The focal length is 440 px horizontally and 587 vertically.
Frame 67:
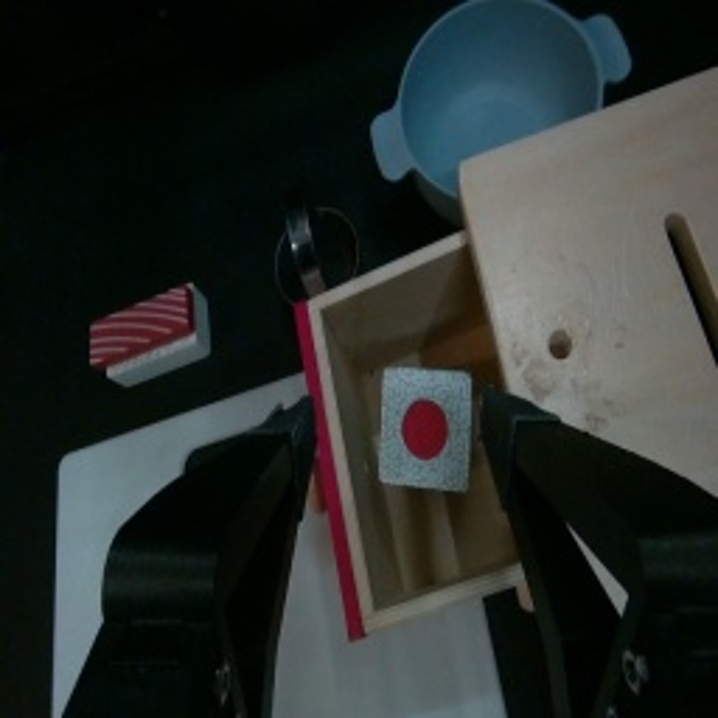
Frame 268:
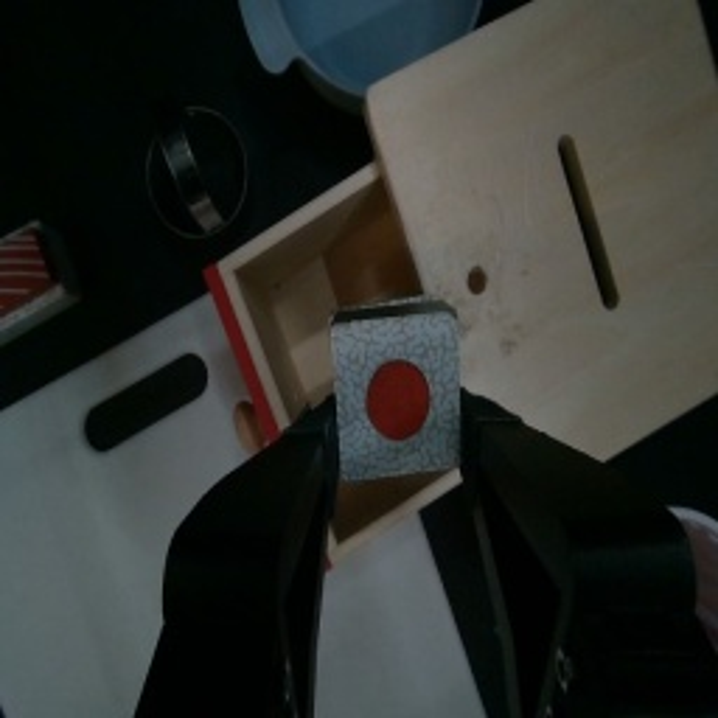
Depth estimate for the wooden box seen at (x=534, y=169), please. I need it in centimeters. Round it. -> Roughly 19 centimetres.
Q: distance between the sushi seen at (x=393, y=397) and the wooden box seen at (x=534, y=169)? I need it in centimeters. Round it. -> 11 centimetres
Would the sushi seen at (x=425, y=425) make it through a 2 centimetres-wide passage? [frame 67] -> No
